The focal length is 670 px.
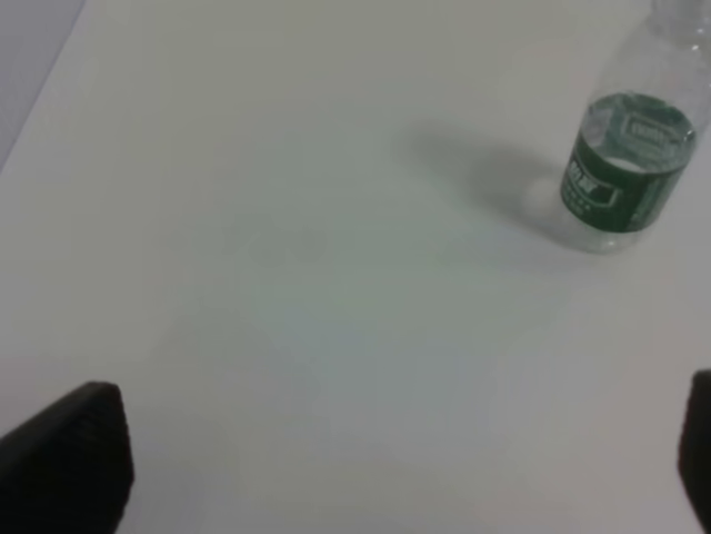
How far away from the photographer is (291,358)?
1.237ft

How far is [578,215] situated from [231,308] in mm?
215

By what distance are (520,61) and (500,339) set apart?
0.264 meters

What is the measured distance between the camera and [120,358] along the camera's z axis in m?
0.381

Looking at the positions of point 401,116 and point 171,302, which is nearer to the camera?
point 171,302

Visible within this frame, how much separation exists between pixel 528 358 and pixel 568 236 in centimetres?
9.4

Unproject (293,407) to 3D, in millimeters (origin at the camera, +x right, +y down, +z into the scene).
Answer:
(-32, 77, 359)

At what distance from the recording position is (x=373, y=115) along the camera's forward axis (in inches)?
19.88

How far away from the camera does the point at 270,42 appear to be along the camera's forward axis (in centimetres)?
57.0

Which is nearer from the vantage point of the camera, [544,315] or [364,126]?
[544,315]

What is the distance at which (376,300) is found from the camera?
15.73 inches

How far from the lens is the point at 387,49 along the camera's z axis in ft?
1.832

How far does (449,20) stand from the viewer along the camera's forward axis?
583 millimetres

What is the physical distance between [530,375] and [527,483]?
60 millimetres

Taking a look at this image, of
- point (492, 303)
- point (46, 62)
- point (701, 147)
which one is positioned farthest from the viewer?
point (46, 62)

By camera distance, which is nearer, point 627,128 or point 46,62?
point 627,128

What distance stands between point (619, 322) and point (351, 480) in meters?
0.176

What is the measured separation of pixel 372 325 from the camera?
38.9 cm

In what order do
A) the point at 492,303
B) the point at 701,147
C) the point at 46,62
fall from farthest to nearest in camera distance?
the point at 46,62, the point at 701,147, the point at 492,303

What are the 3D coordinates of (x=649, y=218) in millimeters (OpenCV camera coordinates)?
(172, -26, 399)

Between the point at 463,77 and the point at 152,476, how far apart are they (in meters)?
0.367

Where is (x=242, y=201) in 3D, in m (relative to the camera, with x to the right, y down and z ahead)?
(-0.075, -0.041, 0.454)

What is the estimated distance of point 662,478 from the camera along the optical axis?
1.079 feet
